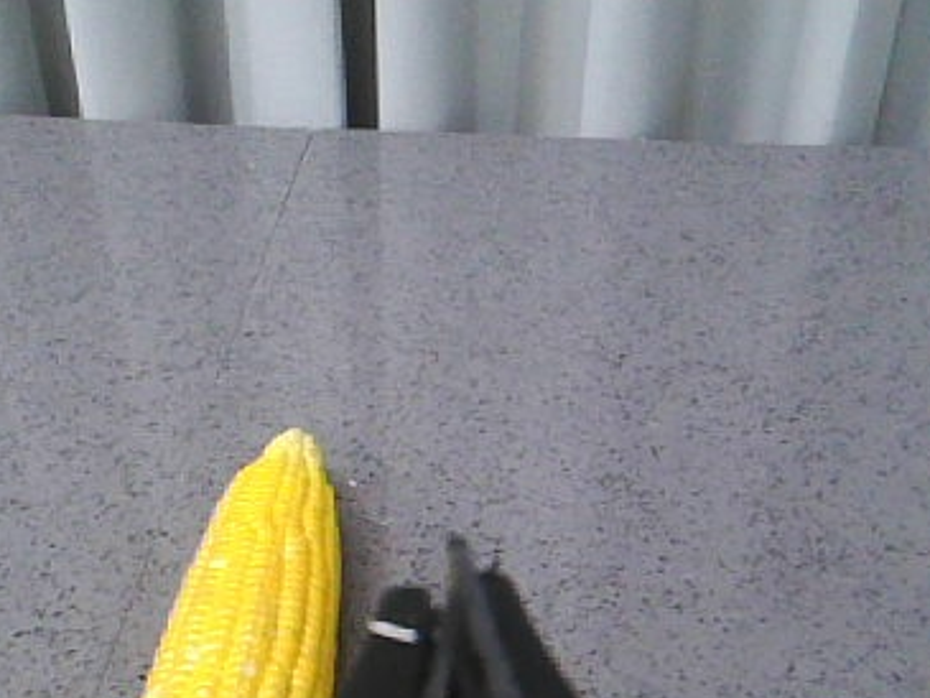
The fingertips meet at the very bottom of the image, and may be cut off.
### How far to the left or right of where the gripper is pointing is the corn? Tell me briefly.
Around 2.1in to the left.

### What forward distance along the gripper's axis separates the fingertips from the corn? Tell me briefly.
It's 6.9in.

